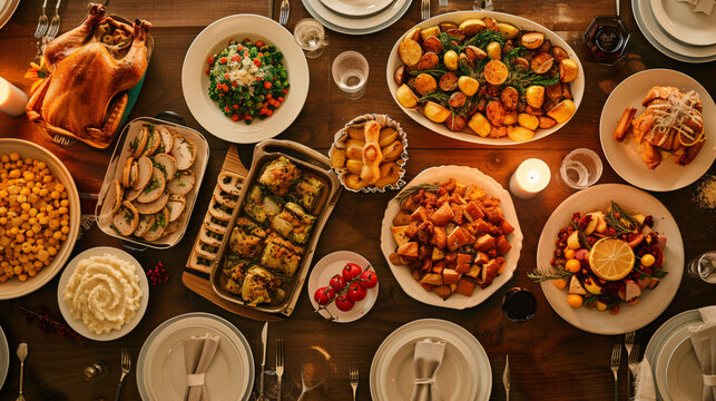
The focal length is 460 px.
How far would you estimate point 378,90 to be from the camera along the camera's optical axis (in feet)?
9.11

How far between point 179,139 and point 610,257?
8.17 feet

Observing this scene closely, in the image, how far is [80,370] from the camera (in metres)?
2.70

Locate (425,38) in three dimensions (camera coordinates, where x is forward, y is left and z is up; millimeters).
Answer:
(2568, -381, 910)

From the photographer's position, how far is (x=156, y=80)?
2.83m

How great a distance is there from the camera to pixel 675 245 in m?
2.56

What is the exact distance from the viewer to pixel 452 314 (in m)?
2.67

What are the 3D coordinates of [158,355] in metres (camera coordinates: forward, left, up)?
(2.62, 1.14, -0.89)

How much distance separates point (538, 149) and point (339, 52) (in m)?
1.34

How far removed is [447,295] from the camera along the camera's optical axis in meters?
2.53

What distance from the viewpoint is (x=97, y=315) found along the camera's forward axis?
2.56m

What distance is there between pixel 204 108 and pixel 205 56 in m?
0.32

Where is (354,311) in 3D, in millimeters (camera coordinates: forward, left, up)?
(2627, 19, -636)

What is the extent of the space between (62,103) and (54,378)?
1603 millimetres

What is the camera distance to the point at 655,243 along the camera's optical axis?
2.54m

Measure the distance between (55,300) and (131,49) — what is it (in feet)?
5.09

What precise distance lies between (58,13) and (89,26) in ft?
1.31

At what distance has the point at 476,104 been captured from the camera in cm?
256
